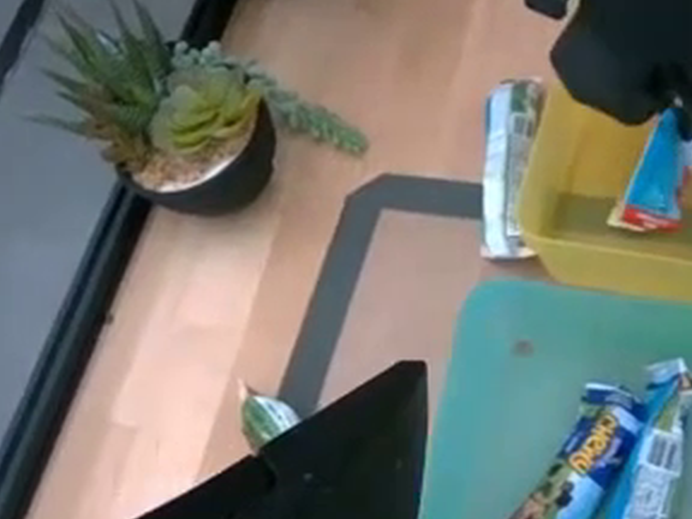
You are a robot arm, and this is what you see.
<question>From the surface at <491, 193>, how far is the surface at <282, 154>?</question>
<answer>168 mm.</answer>
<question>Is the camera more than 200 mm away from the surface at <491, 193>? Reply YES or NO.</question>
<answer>YES.</answer>
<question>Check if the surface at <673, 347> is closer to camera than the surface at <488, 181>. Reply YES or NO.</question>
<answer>YES.</answer>
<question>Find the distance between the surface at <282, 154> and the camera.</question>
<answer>563 mm.</answer>
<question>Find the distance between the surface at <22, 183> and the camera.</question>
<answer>2002 mm.</answer>
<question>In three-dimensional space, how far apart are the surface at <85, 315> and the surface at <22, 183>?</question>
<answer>1585 mm.</answer>
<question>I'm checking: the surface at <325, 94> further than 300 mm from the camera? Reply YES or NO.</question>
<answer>YES.</answer>
